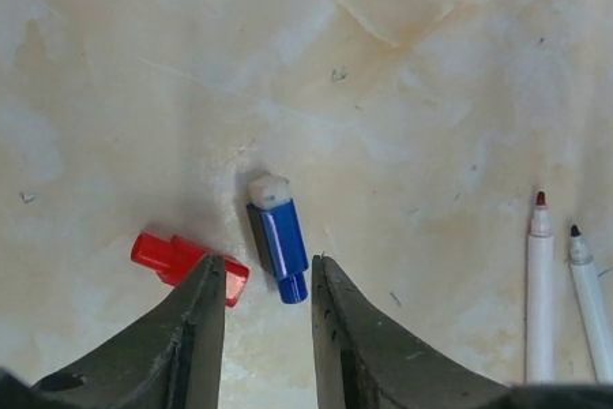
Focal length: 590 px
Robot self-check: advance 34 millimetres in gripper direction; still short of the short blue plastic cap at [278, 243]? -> No.
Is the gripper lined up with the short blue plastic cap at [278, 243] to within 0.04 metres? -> Yes.
